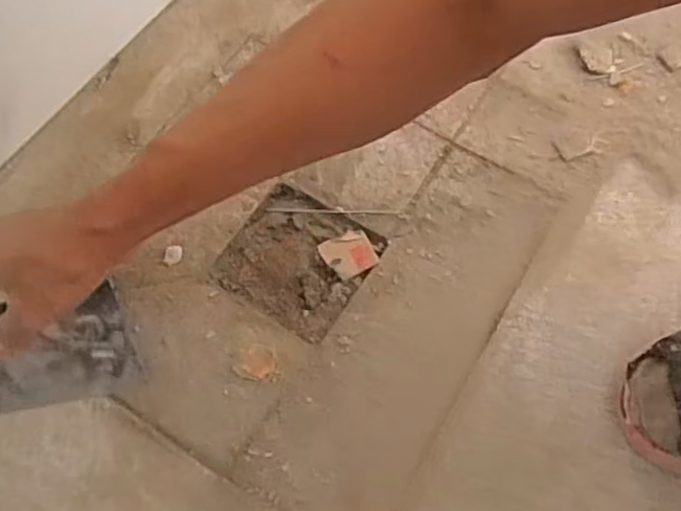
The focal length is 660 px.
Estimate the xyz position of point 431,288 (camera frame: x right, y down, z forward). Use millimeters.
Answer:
(70, 25, 508)

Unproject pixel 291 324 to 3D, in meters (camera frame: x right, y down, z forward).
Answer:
(-0.038, 0.052, 0.504)

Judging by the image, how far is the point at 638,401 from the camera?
0.44 meters

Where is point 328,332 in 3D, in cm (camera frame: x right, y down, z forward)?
(-0.9, 5.8, 49.7)

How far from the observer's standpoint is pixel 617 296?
50.3cm

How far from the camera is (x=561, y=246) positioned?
51.9 centimetres

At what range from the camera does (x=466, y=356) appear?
47.9 cm

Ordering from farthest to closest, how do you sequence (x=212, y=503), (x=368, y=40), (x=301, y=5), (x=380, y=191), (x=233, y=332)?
(x=301, y=5) > (x=380, y=191) > (x=233, y=332) > (x=212, y=503) > (x=368, y=40)

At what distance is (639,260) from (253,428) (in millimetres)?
324

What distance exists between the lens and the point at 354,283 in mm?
519

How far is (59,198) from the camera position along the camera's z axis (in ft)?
1.70

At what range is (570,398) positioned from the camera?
0.47 meters

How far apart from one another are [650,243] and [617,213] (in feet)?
0.11

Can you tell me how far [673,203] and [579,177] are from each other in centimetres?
8.0

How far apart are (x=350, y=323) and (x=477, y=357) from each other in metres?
0.10

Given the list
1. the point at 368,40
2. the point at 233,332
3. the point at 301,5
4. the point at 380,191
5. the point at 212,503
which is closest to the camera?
the point at 368,40

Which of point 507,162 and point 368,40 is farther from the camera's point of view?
point 507,162

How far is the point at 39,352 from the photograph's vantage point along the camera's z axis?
0.44 metres

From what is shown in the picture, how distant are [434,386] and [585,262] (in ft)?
0.52

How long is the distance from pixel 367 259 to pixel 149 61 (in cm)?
26.6

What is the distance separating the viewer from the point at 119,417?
0.45 metres

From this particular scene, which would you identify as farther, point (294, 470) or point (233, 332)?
point (233, 332)

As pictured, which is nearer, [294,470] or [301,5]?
[294,470]
